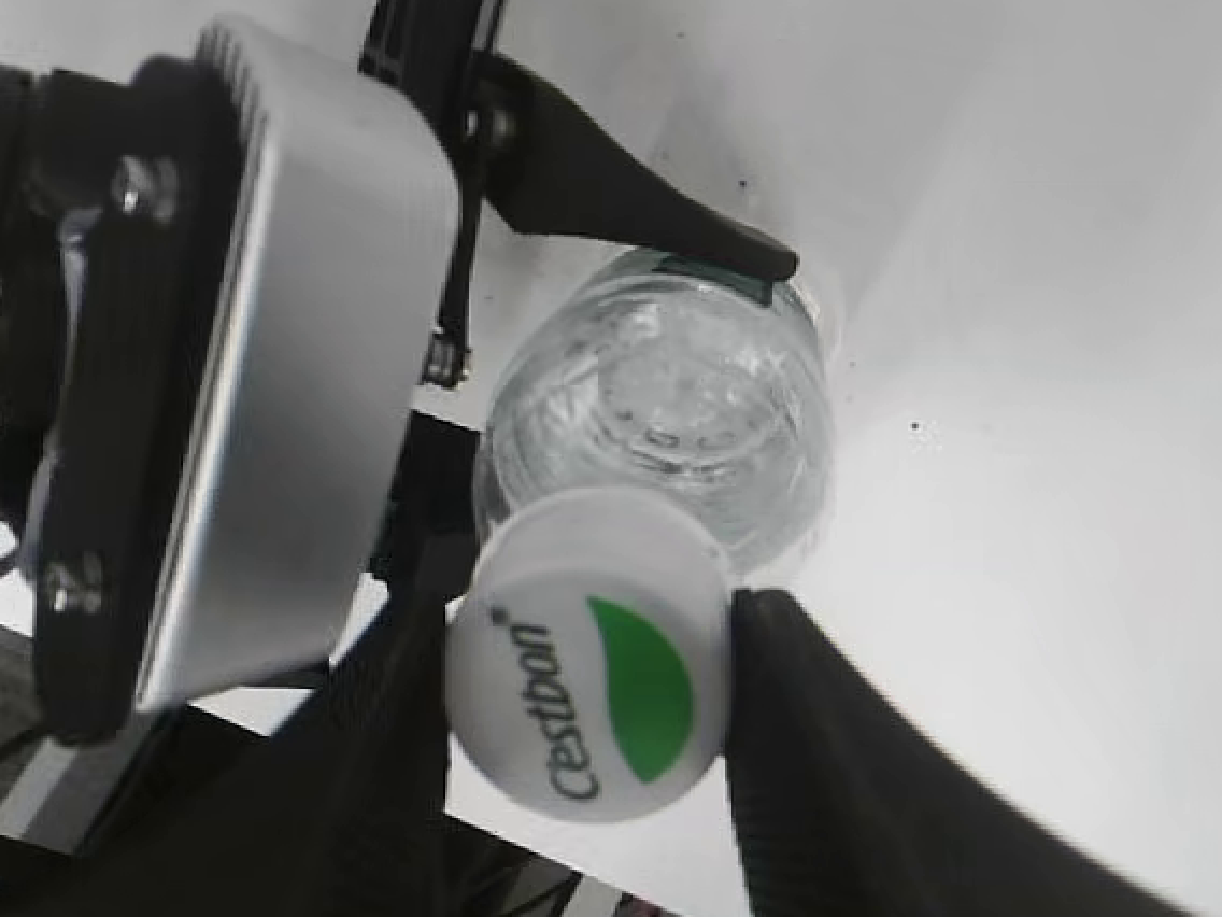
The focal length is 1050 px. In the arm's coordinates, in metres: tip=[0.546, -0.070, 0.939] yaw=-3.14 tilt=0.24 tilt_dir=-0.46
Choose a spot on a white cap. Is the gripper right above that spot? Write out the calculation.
White cap: pixel (588, 689)
Where the gripper would land: (593, 670)
Offset right in the picture ≈ 0.002 m
Offset up in the picture ≈ 0.005 m
Picture right, in the arm's axes = (cos(yaw), sin(yaw)) = (cos(-3.14), sin(-3.14)) = (-1.000, -0.002)
Picture up, in the arm's axes = (-sin(yaw), cos(yaw)) = (0.002, -1.000)
Move = offset right * picture right + offset up * picture up = 0.002 * (-1.000, -0.002) + 0.005 * (0.002, -1.000) = (-0.002, -0.005) m
Target = tip + move = (0.546, -0.070) + (-0.002, -0.005) = (0.544, -0.075) m
Distance to move = sqrt((-0.002)^2 + (-0.005)^2) = 0.005 m
Lined up (within 0.02 m)? 0.005 < 0.02, so yes
